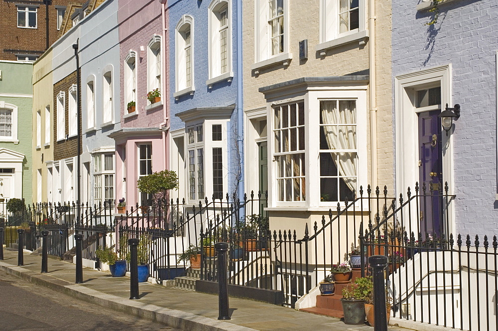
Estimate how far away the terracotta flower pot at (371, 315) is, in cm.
906.2
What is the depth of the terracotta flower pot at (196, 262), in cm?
1394.5
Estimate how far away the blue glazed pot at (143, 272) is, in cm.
1471.1
